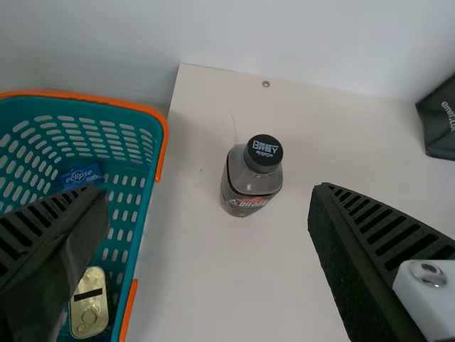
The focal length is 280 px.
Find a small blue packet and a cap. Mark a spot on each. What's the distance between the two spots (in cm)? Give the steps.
Small blue packet: at (89, 174), depth ≈ 54.2 cm
Cap: at (263, 153), depth ≈ 28.6 cm
Difference across the image ≈ 31.0 cm
Depth difference = 54.2 - 28.6 = 25.6 cm
Total distance = sqrt(difference across the image^2 + depth difference^2) = sqrt(31.0^2 + 25.6^2) = 40.2 cm
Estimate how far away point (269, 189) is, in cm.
31.5
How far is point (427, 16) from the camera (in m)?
0.41
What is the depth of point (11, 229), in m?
0.08
